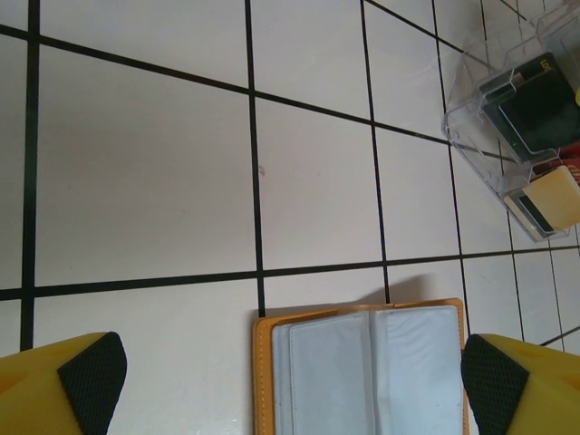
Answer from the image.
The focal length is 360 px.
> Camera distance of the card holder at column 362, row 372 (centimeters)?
20.7
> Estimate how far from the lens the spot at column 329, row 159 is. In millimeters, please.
227
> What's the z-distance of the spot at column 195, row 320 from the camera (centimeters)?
16.5
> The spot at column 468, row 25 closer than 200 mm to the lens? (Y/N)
N
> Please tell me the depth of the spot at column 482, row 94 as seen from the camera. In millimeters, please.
302
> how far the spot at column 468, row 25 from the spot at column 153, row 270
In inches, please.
15.4
